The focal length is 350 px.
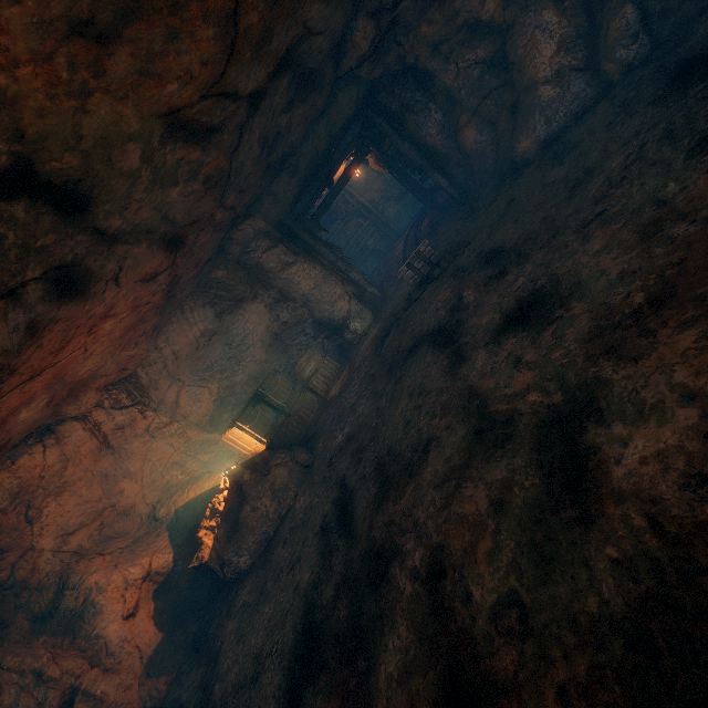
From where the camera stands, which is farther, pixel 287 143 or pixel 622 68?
pixel 287 143

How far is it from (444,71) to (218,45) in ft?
26.1

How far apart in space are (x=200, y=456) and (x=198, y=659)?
5673mm

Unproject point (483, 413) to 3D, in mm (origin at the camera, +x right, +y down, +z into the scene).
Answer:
(1496, 681, 4074)

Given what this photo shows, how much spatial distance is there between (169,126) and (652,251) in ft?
17.5

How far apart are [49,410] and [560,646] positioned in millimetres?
9675

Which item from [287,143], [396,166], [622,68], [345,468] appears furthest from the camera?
[396,166]

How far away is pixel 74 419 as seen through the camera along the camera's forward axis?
334 inches

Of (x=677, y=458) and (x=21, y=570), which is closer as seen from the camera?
(x=677, y=458)

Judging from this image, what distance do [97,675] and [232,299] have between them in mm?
9217

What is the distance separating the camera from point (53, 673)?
6133 millimetres

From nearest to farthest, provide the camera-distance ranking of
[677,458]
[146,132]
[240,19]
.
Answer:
1. [677,458]
2. [240,19]
3. [146,132]

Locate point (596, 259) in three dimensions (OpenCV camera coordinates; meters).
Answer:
(2.78, -1.08, 4.05)

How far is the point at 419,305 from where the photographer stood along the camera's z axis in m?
8.20

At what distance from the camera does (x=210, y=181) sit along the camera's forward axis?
6.00 metres

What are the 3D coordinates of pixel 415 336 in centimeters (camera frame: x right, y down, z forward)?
(129, -36, 743)

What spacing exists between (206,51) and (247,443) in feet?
26.9

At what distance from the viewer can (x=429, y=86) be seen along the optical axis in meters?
10.1

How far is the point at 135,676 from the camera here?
22.1ft

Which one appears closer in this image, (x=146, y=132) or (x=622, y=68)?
(x=146, y=132)

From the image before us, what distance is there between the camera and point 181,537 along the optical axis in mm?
9297

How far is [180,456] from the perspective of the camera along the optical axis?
11.0m

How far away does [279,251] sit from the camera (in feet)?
37.1
